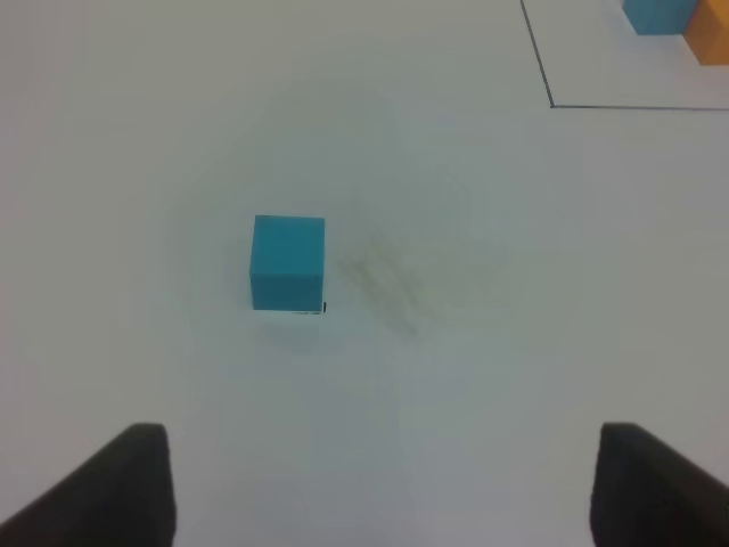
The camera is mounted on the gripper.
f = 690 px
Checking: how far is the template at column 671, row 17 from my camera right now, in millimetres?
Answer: 565 millimetres.
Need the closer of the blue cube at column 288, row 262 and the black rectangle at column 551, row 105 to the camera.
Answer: The blue cube.
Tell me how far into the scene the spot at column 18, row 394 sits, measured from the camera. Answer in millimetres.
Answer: 373 millimetres.
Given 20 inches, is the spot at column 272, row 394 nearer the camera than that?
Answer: Yes.
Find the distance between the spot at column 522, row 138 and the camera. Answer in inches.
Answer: 19.6 inches.
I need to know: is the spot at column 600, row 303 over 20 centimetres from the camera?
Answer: Yes.
